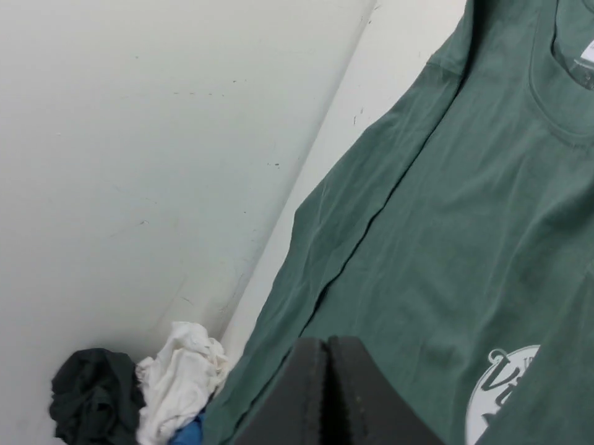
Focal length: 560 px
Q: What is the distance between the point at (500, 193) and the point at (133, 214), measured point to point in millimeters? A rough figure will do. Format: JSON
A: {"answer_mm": 582}
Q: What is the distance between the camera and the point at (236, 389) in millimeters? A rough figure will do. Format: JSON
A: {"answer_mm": 719}
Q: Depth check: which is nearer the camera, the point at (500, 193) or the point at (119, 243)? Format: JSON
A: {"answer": "point at (500, 193)"}
